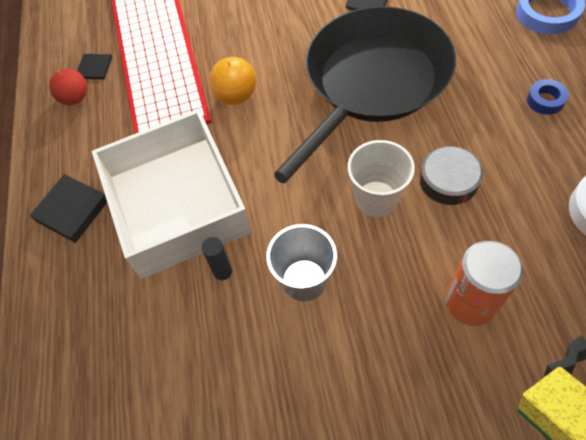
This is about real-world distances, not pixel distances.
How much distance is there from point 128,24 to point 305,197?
51.1cm

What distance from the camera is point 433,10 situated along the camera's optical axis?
102.4 cm

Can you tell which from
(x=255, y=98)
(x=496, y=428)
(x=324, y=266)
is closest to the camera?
(x=496, y=428)

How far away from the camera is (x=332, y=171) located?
34.30 inches

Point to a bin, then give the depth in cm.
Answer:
[169,193], 86.8 cm

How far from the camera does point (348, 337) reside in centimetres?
74.4

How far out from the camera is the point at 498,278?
0.642 meters

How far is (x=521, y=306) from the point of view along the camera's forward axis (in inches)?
29.56

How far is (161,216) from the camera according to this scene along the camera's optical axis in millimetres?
848

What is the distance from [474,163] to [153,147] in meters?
0.488

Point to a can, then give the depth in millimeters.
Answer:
[450,175], 813 millimeters

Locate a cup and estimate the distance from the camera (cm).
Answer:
(379, 175), 84.1 cm

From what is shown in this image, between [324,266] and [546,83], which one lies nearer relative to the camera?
[324,266]

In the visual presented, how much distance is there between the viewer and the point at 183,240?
765 millimetres

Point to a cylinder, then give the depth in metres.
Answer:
(216, 257), 0.729 metres

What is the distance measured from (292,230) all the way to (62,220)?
368 millimetres

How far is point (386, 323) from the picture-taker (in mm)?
750

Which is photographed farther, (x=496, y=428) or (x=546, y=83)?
(x=546, y=83)

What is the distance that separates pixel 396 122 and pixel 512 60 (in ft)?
0.758

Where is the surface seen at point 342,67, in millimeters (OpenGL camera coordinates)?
(84, 262, -968)

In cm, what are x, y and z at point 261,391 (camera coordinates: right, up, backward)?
(-4.1, -22.1, -71.6)
